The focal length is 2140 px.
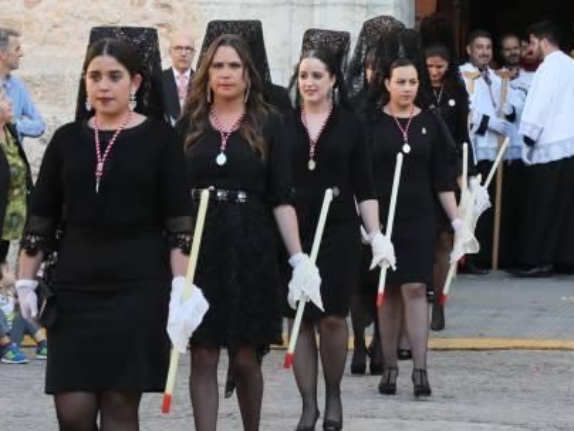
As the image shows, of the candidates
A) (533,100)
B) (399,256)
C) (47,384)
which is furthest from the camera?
(533,100)

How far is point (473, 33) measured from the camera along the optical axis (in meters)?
16.1

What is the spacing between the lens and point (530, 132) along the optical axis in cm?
1524

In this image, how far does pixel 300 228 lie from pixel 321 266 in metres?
0.19

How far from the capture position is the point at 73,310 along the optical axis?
6.76m

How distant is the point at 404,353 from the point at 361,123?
103 inches

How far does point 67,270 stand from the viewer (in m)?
6.78

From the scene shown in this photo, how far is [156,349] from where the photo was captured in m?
6.78

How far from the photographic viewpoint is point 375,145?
10606 millimetres

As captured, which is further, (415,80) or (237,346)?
(415,80)

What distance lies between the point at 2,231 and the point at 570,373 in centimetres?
328

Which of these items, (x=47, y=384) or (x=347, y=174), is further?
(x=347, y=174)

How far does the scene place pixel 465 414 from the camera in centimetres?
987

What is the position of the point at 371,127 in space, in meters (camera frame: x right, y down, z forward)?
(0.42, -0.44, 10.66)

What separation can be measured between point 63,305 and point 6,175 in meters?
5.32

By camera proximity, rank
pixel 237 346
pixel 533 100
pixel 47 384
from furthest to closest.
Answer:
pixel 533 100, pixel 237 346, pixel 47 384

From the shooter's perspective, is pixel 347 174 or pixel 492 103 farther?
pixel 492 103

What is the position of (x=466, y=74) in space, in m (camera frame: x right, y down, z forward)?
(1.32, -1.03, 15.64)

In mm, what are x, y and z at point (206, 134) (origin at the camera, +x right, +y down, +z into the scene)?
(-308, -312, 8248)

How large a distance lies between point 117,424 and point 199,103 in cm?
194

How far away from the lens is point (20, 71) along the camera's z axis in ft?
49.9

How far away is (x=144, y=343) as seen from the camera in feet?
22.1

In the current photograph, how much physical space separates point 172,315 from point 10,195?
18.1ft
